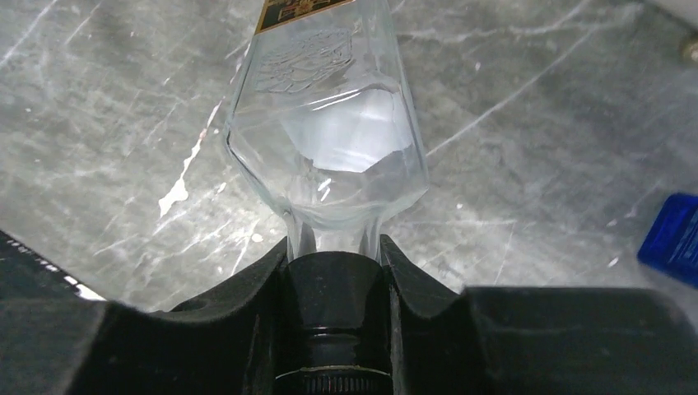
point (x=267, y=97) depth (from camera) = 5 inches
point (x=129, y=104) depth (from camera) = 12 inches
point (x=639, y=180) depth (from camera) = 11 inches
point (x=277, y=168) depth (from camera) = 5 inches
